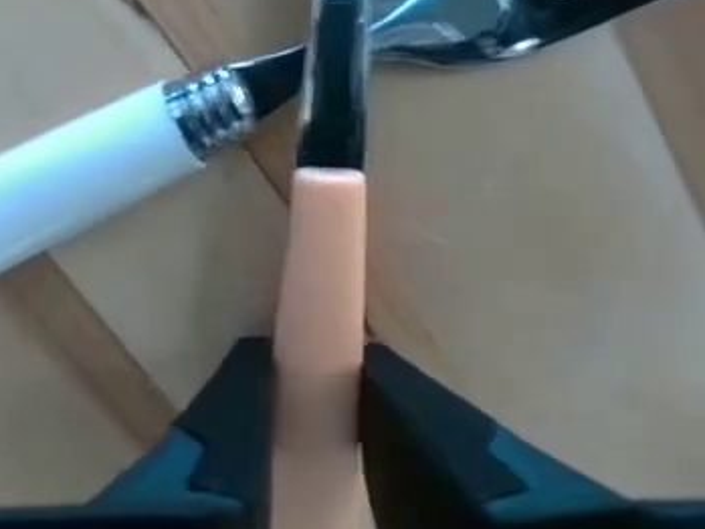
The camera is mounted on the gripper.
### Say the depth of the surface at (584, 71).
8.4cm

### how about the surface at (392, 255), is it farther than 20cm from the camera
No

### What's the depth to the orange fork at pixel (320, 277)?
8.6cm

